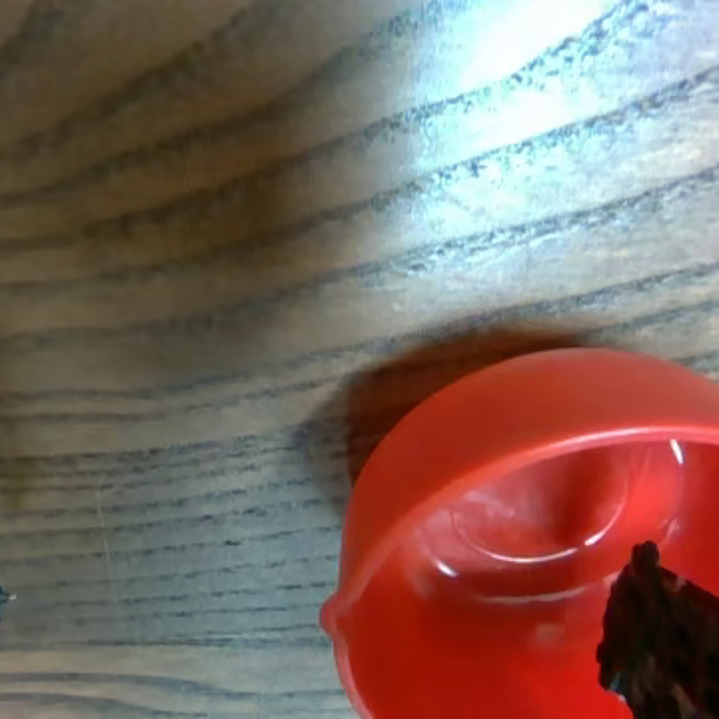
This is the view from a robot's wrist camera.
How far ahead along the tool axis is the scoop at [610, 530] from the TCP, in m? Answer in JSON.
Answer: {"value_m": 0.012}
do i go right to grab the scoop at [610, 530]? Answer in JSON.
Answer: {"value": true}
